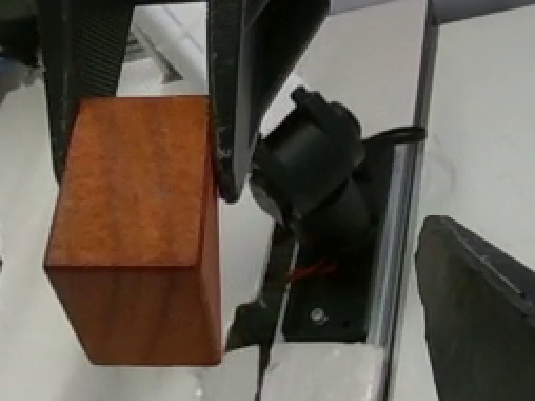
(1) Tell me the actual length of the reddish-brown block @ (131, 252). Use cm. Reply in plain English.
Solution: In real life, the reddish-brown block @ (131, 252) is about 5.6 centimeters long.
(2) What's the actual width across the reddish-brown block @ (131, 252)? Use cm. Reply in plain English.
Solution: The reddish-brown block @ (131, 252) measures 3.1 centimeters across.
